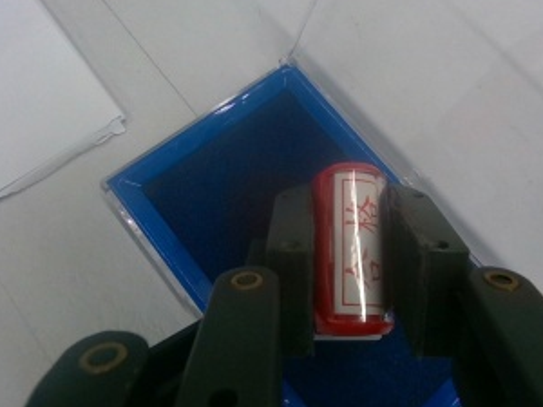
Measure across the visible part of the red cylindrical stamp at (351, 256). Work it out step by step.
Physical size ~ 4.0 cm
Edge pixels: (349, 163), (354, 335)
Apparent size = sqrt((354 - 349)**2 + (335 - 163)**2) = 172 px
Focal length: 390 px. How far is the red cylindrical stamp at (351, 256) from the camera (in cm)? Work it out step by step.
Depth = focal length * physical size / apparent size = 390 * 4.0 / 172 = 9.1 cm
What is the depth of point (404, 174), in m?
0.165
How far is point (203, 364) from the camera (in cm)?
5.1
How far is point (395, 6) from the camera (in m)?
0.192
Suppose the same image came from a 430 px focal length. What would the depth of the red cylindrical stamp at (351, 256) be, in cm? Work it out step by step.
Depth = focal length * physical size / apparent size = 430 * 4.0 / 172 = 10.0 cm
